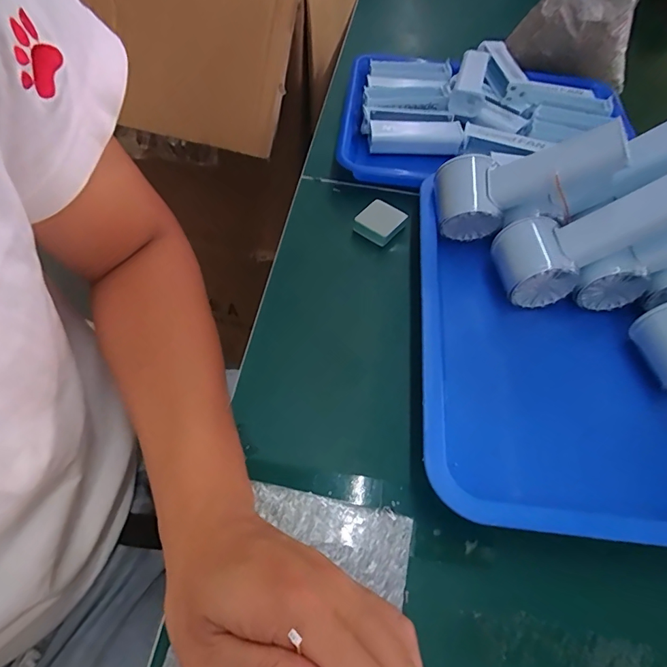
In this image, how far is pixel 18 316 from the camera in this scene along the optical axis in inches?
9.02

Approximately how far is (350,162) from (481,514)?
0.35 meters

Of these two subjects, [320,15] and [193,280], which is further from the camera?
[320,15]

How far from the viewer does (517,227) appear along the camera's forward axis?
1.242ft

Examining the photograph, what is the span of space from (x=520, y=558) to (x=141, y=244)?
1.056 feet

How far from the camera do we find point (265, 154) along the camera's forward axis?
521 millimetres

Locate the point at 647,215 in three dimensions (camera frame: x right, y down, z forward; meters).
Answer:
(0.238, -0.089, 0.338)

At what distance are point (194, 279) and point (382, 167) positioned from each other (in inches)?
9.52

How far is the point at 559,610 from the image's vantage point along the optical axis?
264 millimetres

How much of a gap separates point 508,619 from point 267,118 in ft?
1.66

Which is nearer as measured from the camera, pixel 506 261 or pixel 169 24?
pixel 506 261

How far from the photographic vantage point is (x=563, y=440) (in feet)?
1.35

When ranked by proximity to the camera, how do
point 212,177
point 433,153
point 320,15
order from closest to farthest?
point 433,153 < point 212,177 < point 320,15

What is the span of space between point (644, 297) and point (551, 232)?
95mm

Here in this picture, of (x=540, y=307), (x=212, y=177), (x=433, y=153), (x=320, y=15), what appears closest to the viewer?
(x=540, y=307)

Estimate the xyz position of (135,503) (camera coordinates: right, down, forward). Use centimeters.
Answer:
(-16.4, 14.1, 37.0)

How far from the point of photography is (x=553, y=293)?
0.37 meters

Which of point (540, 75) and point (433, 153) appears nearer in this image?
point (433, 153)

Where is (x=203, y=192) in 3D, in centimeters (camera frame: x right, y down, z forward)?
(-16.6, -18.0, 56.7)

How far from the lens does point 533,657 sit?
0.25m

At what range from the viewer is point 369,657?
0.18 meters

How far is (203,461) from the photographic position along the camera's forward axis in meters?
0.26

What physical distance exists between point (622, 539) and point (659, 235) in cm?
22.6
